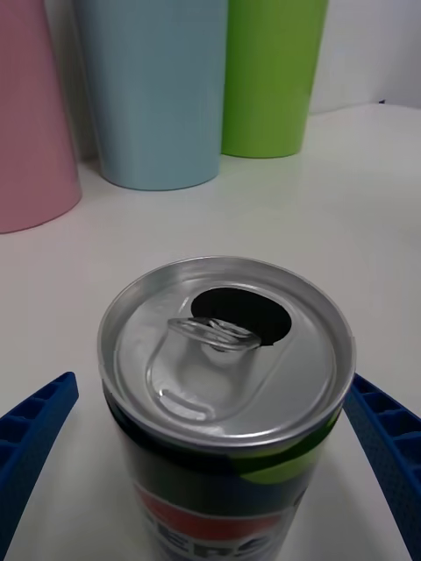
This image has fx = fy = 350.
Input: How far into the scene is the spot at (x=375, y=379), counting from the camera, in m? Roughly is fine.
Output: The camera is 0.18 m from the spot at (x=375, y=379).
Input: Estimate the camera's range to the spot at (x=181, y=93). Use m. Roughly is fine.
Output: The spot at (x=181, y=93) sits about 0.33 m away.
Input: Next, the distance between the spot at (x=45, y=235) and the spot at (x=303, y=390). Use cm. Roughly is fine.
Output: Straight line: 30 cm.
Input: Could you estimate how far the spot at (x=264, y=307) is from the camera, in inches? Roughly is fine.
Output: Its depth is about 3 in.
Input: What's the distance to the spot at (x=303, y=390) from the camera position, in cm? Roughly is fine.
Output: Estimated at 6 cm.
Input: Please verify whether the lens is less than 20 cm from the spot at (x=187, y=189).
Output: no
